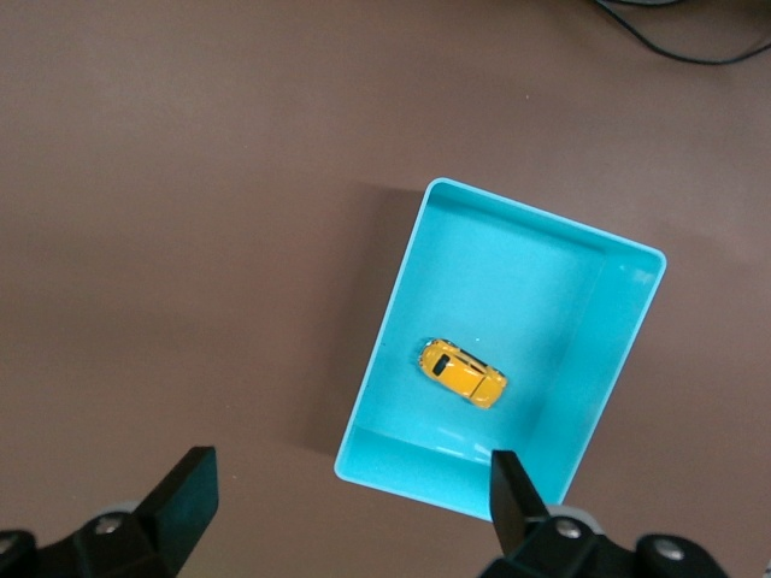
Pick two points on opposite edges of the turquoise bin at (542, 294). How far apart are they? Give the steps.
Actual size ≈ 25.2 cm
Endpoints: (382, 324), (607, 399)
Apparent size = √((607 - 382)² + (399 - 324)²) = 237 px
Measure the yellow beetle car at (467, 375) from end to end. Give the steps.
Actual size ≈ 10.3 cm
Endpoints: (423, 349), (499, 395)
Apparent size = √((499 - 423)² + (395 - 349)²) = 89 px
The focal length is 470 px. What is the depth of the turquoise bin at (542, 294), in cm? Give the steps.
Depth = focal length · actual size / apparent size = 470 · 25.2 / 237 = 50.0 cm
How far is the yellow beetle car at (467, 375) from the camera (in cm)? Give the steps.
Depth = focal length · actual size / apparent size = 470 · 10.3 / 89 = 54.4 cm
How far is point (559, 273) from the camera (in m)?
0.541
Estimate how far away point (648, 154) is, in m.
0.521
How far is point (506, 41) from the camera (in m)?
0.501
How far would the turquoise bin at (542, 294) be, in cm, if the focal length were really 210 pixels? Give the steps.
Depth = focal length · actual size / apparent size = 210 · 25.2 / 237 = 22.3 cm
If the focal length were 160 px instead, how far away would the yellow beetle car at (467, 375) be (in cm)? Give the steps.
Depth = focal length · actual size / apparent size = 160 · 10.3 / 89 = 18.5 cm
